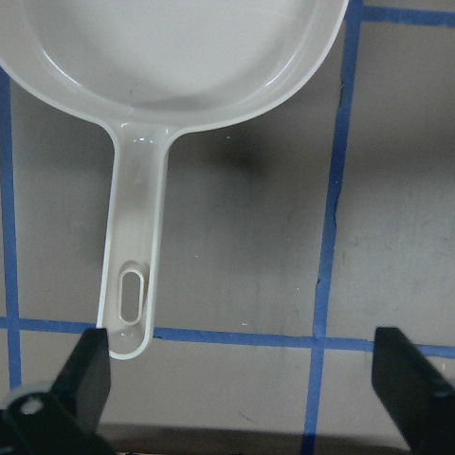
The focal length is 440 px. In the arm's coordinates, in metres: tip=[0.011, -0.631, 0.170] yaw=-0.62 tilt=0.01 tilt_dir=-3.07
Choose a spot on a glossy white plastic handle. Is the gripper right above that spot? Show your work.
Glossy white plastic handle: at (127, 302)
Spot straight below the gripper: (232, 228)
Gap right in the picture ≈ -0.065 m
Gap up in the picture ≈ -0.028 m
Picture right, in the arm's axes = (cos(yaw), sin(yaw)) = (cos(-0.62), sin(-0.62)) = (0.814, -0.581)
Picture up, in the arm's axes = (-sin(yaw), cos(yaw)) = (0.581, 0.814)
Move = gap right * picture right + gap up * picture up = -0.065 * (0.814, -0.581) + (-0.028) * (0.581, 0.814) = (-0.069, 0.015) m
New position = tip + move = (0.011, -0.631) + (-0.069, 0.015) = (-0.058, -0.616) m
Distance to move = sqrt((-0.069)^2 + 0.015^2) = 0.071 m
Lined up (within 0.02 m)? 0.071 >= 0.02, so no
